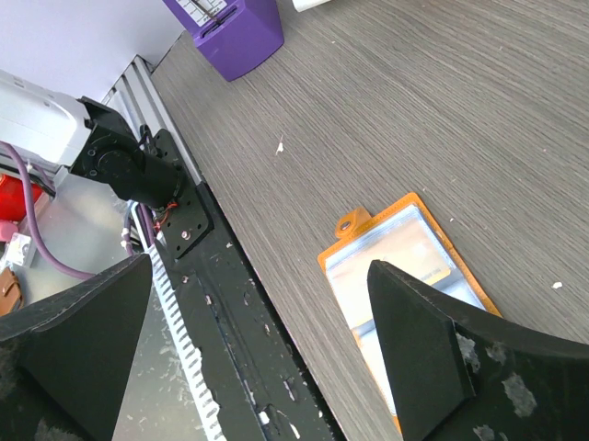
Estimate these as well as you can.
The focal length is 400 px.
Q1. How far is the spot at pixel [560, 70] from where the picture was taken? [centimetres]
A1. Roughly 30.6 centimetres from the viewpoint.

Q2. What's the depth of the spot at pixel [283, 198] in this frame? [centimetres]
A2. Estimated at 41.5 centimetres.

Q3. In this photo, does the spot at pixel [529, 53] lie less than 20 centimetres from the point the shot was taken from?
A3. No

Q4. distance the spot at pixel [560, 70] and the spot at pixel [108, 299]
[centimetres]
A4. Roughly 34.3 centimetres.

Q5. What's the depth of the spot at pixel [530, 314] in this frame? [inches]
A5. Depth: 10.8 inches.

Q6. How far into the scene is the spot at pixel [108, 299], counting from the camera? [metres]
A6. I'd say 0.107 metres.

